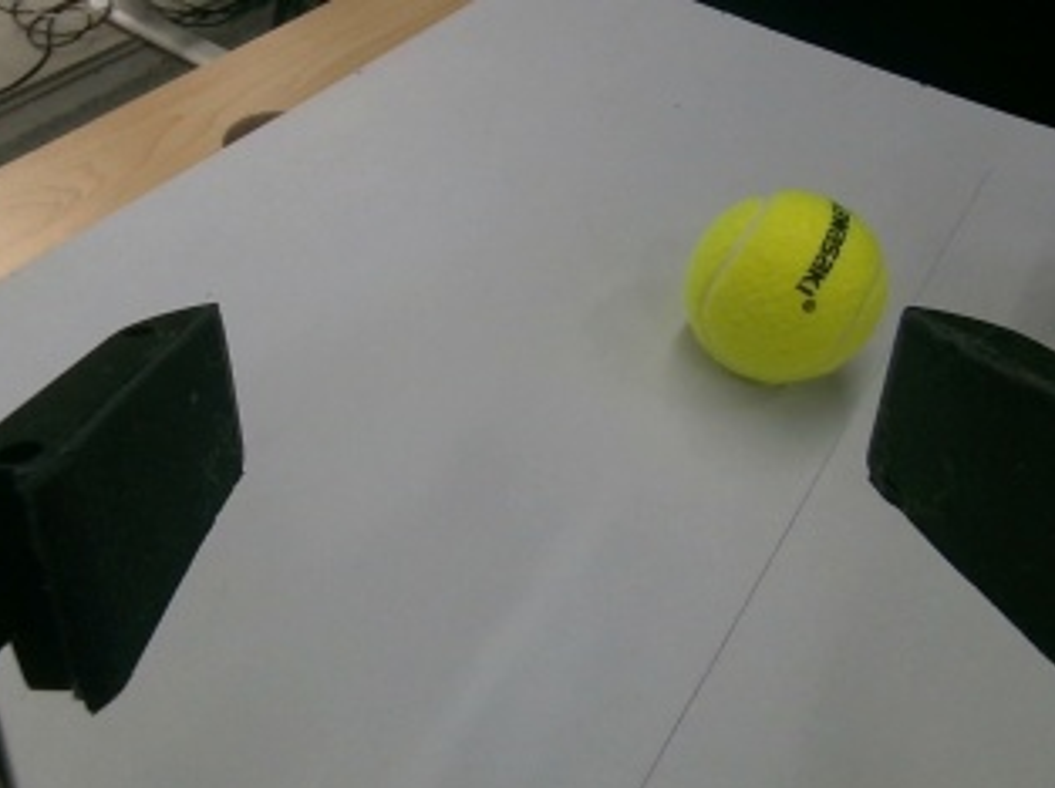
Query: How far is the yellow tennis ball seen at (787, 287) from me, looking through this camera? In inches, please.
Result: About 9.0 inches.
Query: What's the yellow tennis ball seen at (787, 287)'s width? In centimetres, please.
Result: About 6.3 centimetres.
